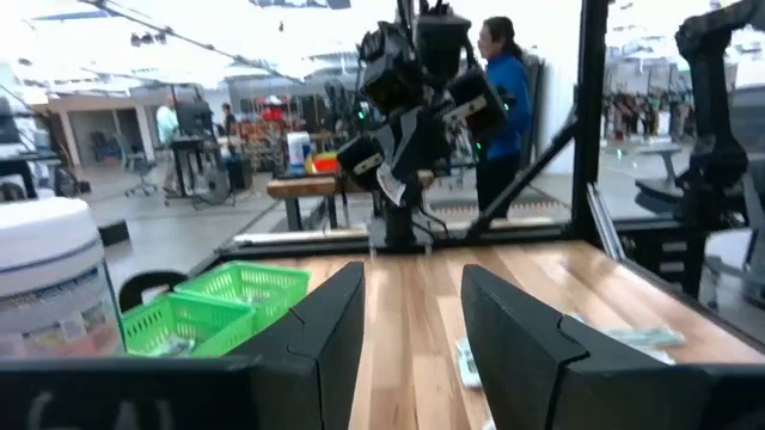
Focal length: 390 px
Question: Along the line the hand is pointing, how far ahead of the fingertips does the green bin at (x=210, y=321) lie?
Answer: Approximately 312 millimeters

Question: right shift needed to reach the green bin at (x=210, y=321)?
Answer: No

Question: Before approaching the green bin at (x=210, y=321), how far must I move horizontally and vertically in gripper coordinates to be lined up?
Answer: Left by 228 millimeters, then down by 230 millimeters

